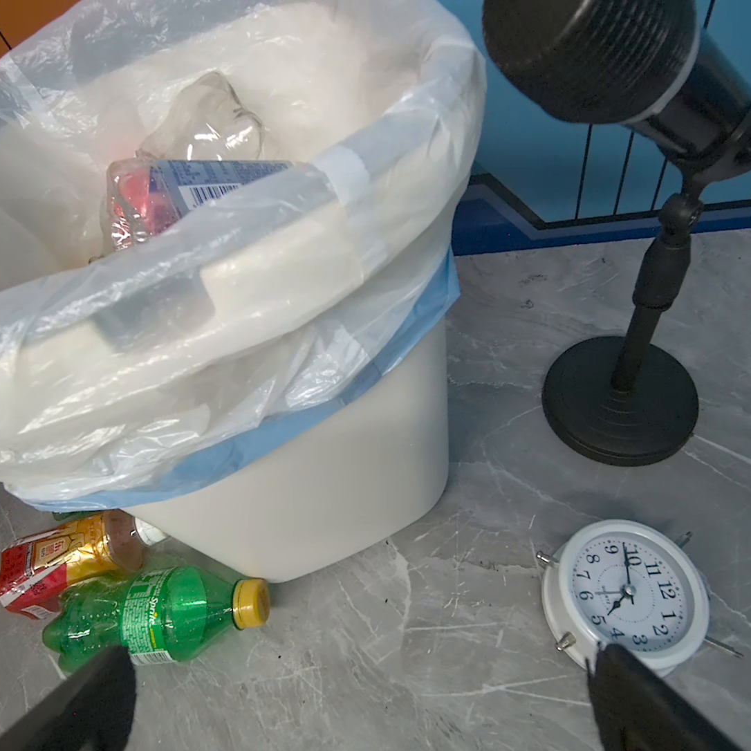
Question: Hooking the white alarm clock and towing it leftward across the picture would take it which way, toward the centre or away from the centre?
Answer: toward the centre

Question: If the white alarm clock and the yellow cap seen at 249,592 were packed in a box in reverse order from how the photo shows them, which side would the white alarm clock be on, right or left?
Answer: left

